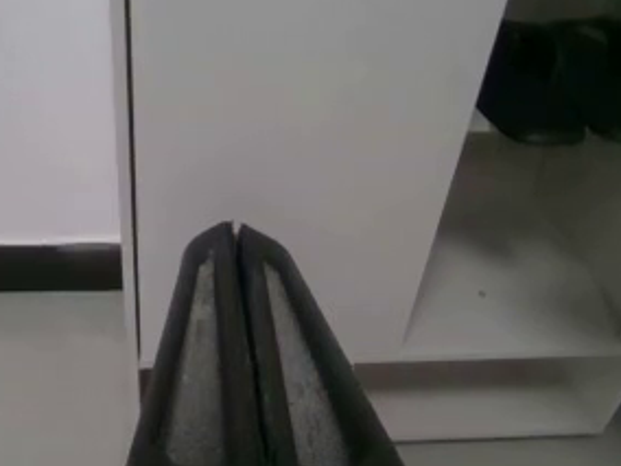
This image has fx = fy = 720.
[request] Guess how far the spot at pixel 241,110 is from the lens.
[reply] 52.4 centimeters
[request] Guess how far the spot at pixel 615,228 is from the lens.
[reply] 83.8 centimeters
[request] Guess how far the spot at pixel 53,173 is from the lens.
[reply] 84.8 centimeters
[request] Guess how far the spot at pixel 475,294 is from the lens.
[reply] 83.0 centimeters
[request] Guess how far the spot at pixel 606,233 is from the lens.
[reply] 85.6 centimeters
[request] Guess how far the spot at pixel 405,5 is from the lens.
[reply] 51.0 centimeters
